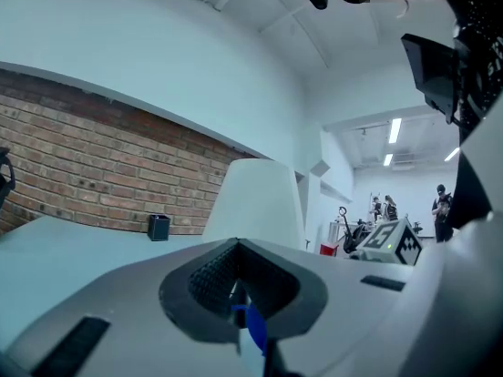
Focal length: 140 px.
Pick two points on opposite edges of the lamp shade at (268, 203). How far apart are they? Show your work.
Physical span ~ 15.5 cm
Edge pixels: (216, 199), (300, 206)
Span in the image = sqrt((300 - 216)**2 + (206 - 199)**2) = 84 px
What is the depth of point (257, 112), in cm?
114.7
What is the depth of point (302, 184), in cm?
164.4
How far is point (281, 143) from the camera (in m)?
1.351
